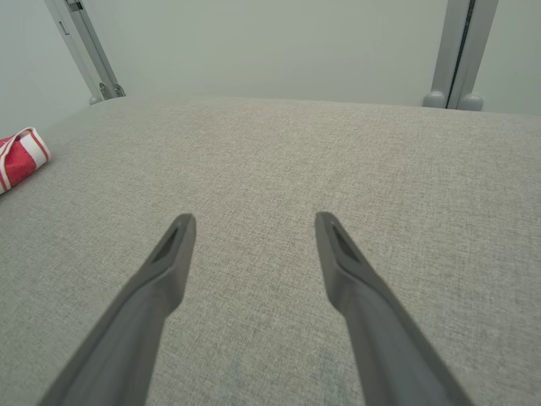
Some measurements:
How far is the spot at pixel (x=325, y=241) from me, looking through this camera? A rough figure will do.
Answer: Around 0.10 meters
Which is farther out, the spot at pixel (x=376, y=202) or the spot at pixel (x=194, y=361)?
Answer: The spot at pixel (x=376, y=202)
The spot at pixel (x=314, y=366) to the spot at pixel (x=291, y=200), how far? A rough figure will do.
Answer: Around 0.12 meters
Distance of the spot at pixel (x=291, y=200) from camera < 0.2 meters? Answer yes or no.
Answer: No
Of the spot at pixel (x=314, y=366) and the spot at pixel (x=84, y=126), which one is farther from the camera?
Answer: The spot at pixel (x=84, y=126)
What's the depth to the spot at pixel (x=30, y=59)? A rough figure will do.
Answer: Around 0.72 meters
